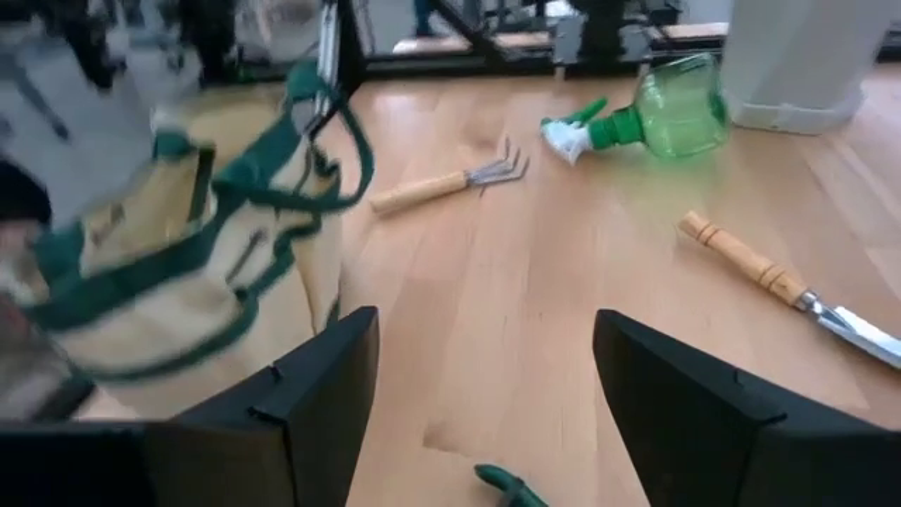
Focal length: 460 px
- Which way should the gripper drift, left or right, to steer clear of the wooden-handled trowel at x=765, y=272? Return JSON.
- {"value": "left"}
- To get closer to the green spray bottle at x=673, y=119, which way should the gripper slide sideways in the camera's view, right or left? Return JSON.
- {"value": "right"}
